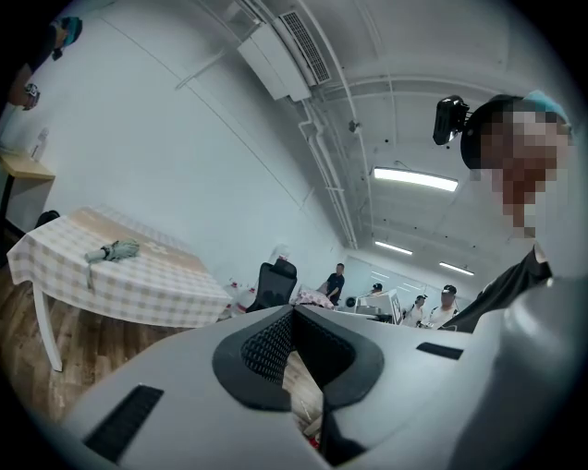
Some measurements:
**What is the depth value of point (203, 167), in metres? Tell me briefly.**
Depth: 1.27 m.

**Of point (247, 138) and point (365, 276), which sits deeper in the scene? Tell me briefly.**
That would be point (365, 276).

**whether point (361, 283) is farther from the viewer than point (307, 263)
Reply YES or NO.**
YES.

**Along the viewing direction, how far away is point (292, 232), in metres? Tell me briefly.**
2.71 m or so.

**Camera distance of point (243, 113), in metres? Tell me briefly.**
Roughly 1.38 m.

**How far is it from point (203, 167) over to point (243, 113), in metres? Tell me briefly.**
They're about 0.89 m apart.

